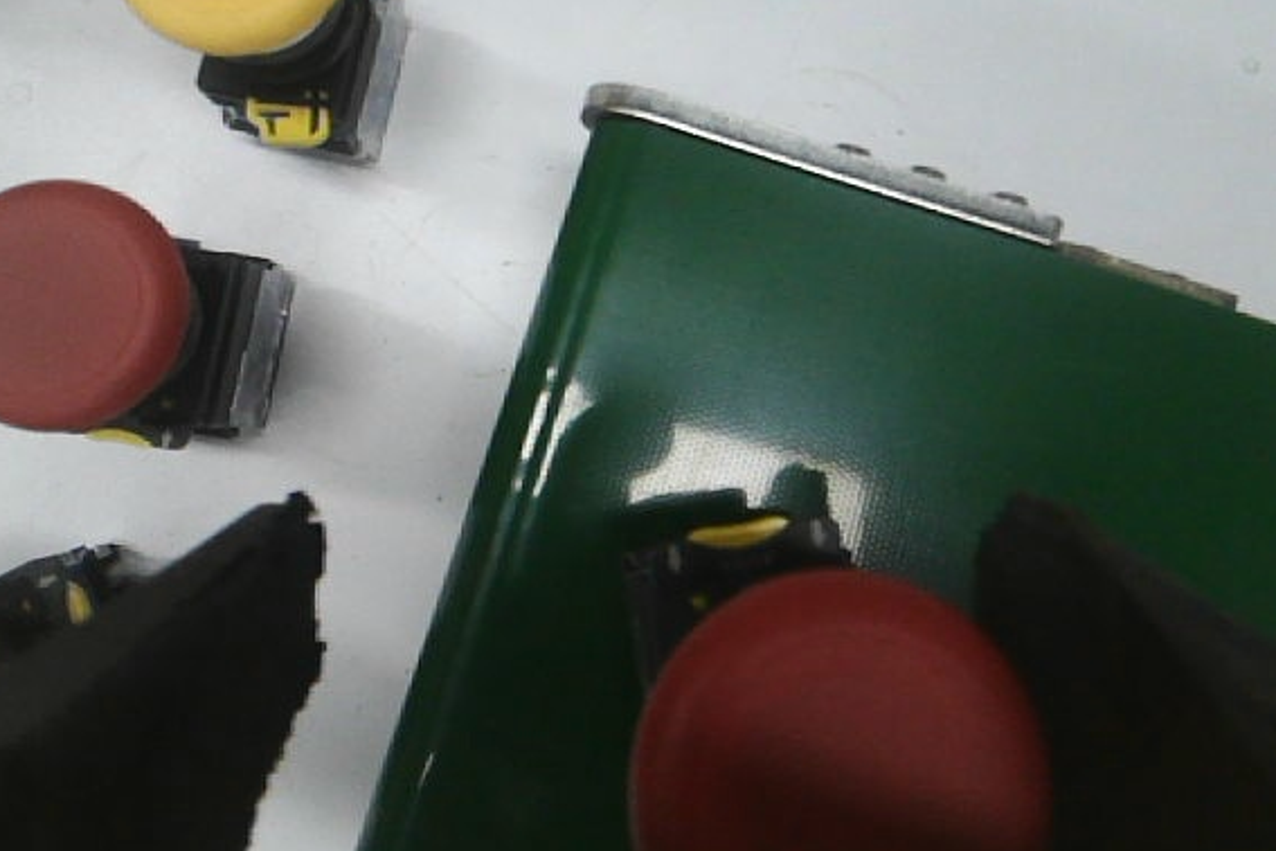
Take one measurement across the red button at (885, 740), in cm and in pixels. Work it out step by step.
Real size ≈ 3.4 cm
Edge pixels: (635, 740), (1040, 740)
Apparent size = 1040 − 635 = 405 px
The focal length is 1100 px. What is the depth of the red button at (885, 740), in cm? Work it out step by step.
Distance = focal length × real size ÷ apparent size = 1100 × 3.4 ÷ 405 = 9.2 cm
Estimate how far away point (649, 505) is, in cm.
17.4
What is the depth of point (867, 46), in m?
0.26
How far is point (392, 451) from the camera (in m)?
0.24
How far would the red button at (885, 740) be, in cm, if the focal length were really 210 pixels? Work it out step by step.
Distance = focal length × real size ÷ apparent size = 210 × 3.4 ÷ 405 = 1.8 cm
